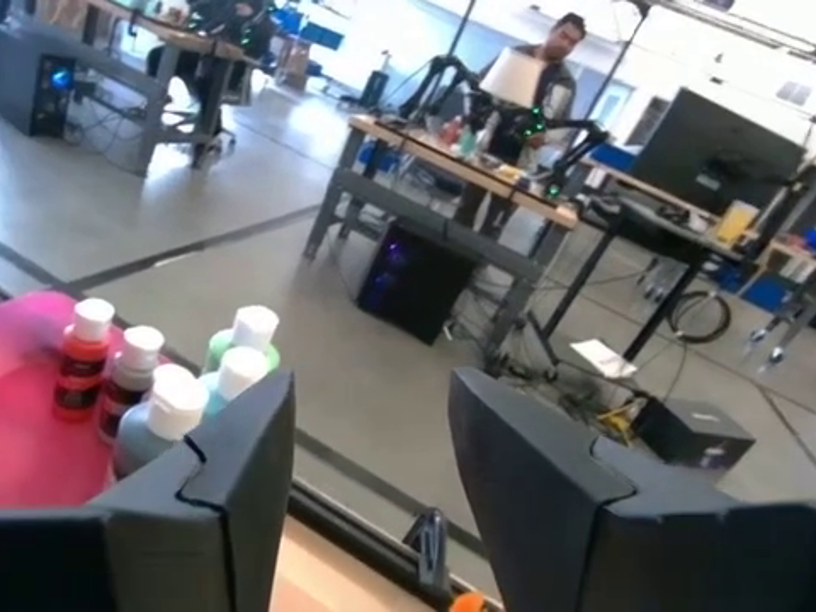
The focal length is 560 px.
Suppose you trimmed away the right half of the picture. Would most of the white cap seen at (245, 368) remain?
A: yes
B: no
A
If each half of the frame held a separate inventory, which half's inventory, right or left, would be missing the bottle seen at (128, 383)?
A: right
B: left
A
